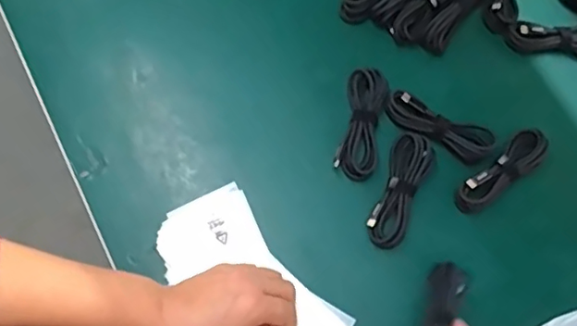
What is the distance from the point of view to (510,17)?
0.59 meters

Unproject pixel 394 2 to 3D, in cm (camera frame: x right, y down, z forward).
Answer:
(10.9, -16.5, 58.0)

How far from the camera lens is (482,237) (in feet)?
1.73

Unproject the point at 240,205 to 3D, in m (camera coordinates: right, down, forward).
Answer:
(-0.045, 0.039, 0.529)

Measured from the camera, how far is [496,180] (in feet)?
1.75

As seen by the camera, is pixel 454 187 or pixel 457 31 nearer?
pixel 454 187

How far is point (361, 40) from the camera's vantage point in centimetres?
59.9

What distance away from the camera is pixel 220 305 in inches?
16.69

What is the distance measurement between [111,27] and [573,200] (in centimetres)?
49.5

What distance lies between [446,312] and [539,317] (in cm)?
10.1

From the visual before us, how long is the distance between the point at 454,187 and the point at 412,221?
0.172 feet

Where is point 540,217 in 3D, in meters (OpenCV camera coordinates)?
(0.233, 0.050, 0.523)

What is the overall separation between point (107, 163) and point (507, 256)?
0.39 m

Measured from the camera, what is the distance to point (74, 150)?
555 mm

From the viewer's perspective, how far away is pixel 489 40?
0.61m

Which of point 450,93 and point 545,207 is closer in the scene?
point 545,207

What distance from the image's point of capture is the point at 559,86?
1.915 feet

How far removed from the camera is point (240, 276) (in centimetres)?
46.3

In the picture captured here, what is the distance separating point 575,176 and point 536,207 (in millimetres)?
49

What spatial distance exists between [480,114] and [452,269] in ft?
0.56

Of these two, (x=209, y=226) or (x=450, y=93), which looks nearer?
(x=209, y=226)
